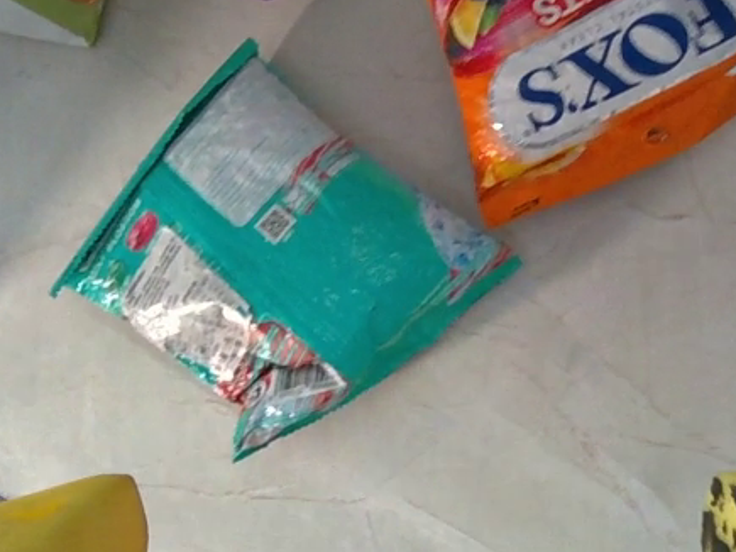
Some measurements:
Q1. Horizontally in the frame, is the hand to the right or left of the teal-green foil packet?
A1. right

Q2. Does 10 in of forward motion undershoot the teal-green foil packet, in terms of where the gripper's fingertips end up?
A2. nope

